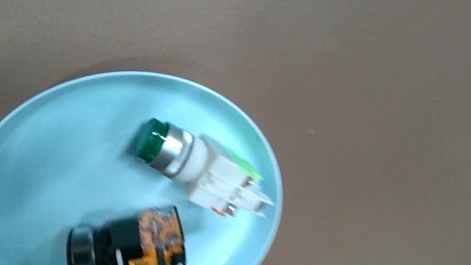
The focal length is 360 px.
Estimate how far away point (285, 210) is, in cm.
25.9
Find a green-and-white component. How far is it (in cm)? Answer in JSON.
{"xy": [197, 165], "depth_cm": 19.4}
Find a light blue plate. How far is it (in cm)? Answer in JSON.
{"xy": [41, 167], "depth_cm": 20.1}
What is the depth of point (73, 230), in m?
0.214
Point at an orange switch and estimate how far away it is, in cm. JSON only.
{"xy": [132, 246], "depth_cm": 20.5}
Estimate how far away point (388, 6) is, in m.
0.211
